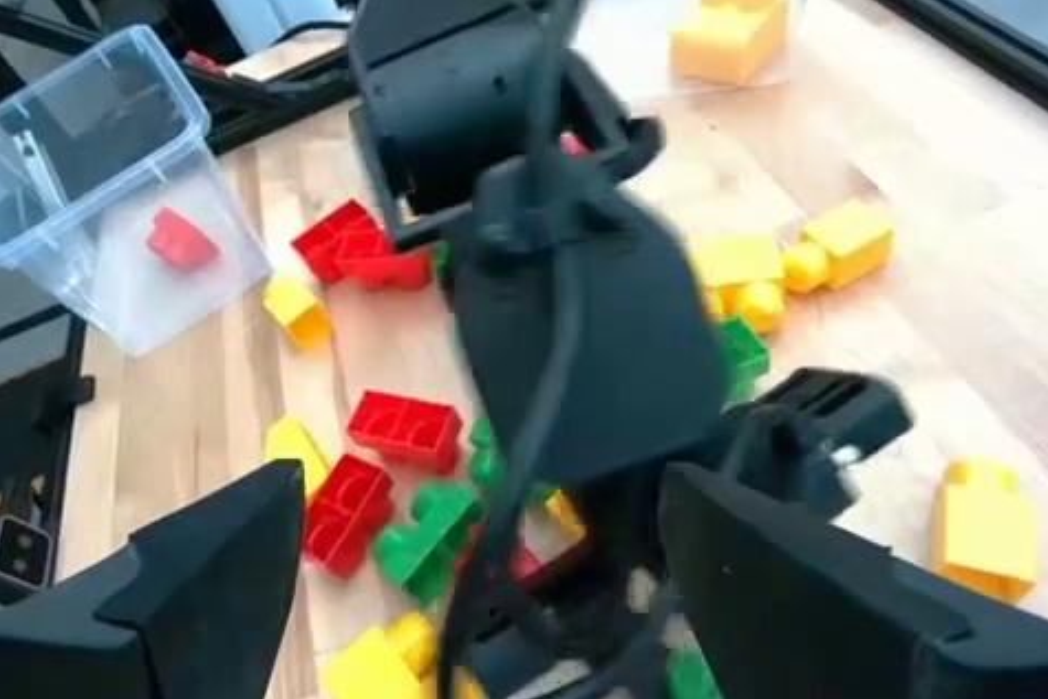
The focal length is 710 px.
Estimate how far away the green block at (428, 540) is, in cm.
37.6
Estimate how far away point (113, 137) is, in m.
0.681
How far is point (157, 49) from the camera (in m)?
0.603
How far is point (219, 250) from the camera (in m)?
0.561
